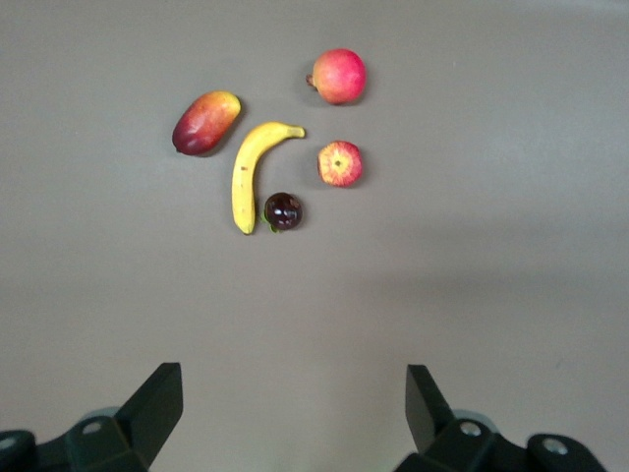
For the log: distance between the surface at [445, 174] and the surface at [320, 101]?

Roughly 232 millimetres.

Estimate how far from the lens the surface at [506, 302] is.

I'd say 635 millimetres.

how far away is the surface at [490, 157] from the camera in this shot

I'd say 605 millimetres.

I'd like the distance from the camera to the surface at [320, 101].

Looks like 608 millimetres.

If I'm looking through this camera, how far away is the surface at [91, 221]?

Approximately 655 millimetres.

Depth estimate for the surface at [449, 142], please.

About 605 millimetres from the camera.

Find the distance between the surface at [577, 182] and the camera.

The camera is 602 millimetres from the surface at [577, 182].

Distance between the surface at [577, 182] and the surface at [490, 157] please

About 143 millimetres apart.

